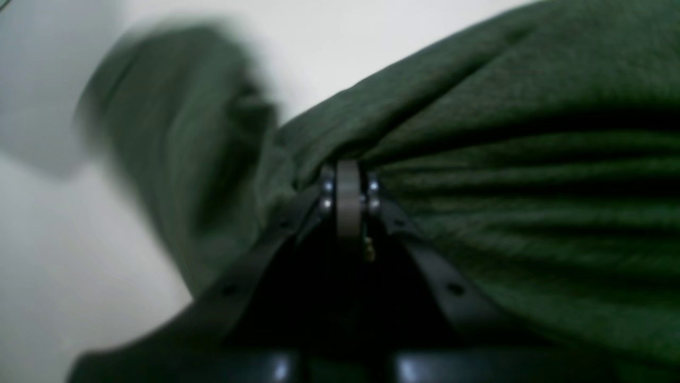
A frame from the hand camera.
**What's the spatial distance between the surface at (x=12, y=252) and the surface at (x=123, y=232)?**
about 0.081 meters

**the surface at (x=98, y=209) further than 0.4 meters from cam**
no

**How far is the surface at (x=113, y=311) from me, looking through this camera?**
about 0.168 meters

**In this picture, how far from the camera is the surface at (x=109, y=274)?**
about 0.171 meters

